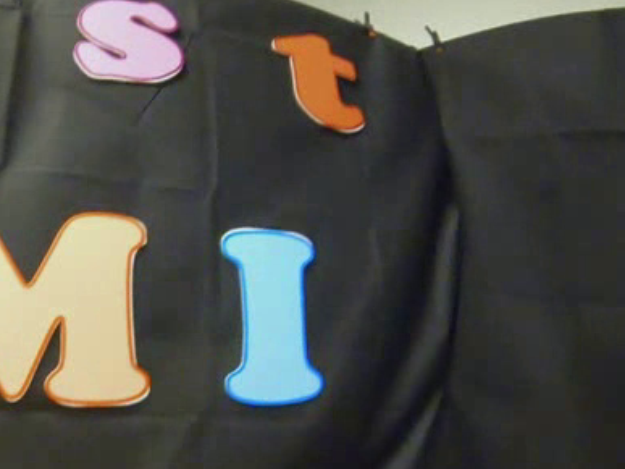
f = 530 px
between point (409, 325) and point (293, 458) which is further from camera Point (409, 325)
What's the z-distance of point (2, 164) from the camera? 621mm
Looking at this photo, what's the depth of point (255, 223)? 799mm
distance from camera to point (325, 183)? 908mm
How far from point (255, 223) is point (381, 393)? 389mm
